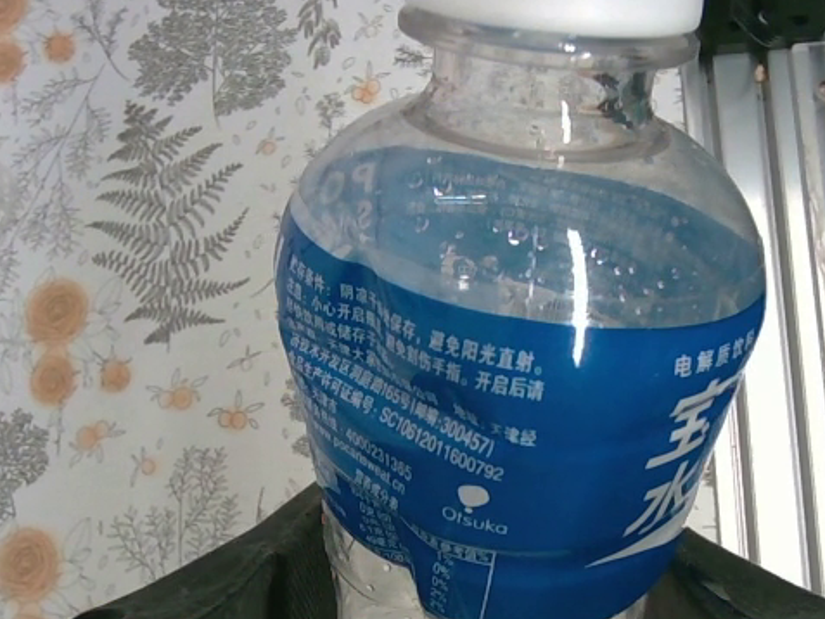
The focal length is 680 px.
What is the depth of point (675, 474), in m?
0.08
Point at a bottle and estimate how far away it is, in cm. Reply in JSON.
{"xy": [521, 275], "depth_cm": 6.8}
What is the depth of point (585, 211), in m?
0.07
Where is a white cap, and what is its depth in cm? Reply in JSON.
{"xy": [609, 25], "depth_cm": 6.0}
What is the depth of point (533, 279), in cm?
6.7
